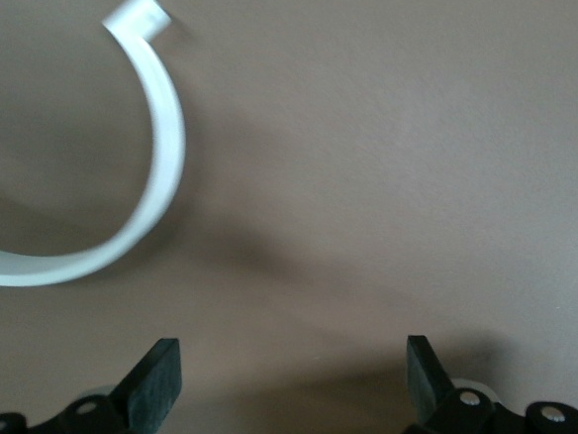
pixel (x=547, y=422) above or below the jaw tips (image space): below
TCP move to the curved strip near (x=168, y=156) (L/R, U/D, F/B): 7 cm to the left, 8 cm up, 4 cm forward
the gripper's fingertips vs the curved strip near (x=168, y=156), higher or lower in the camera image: lower
